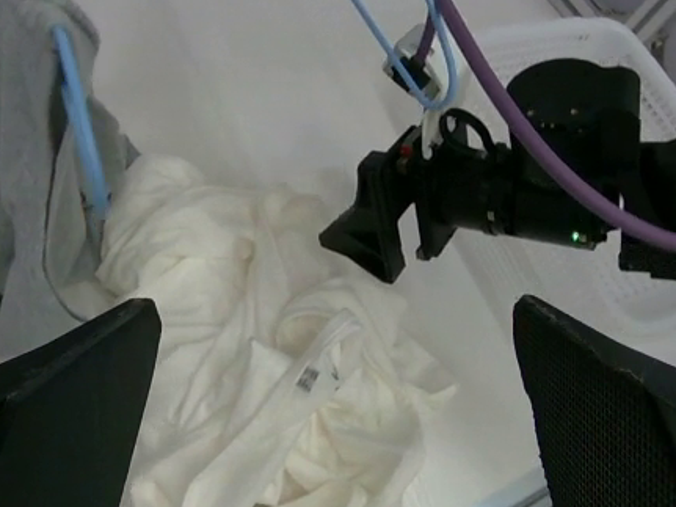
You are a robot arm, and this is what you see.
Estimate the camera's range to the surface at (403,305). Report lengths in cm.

about 55.8 centimetres

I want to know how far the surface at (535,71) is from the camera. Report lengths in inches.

about 13.6 inches

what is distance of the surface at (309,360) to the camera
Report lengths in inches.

about 16.3 inches

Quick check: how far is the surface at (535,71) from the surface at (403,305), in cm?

about 26.5 centimetres

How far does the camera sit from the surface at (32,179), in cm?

about 31.6 centimetres

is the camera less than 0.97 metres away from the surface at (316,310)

yes

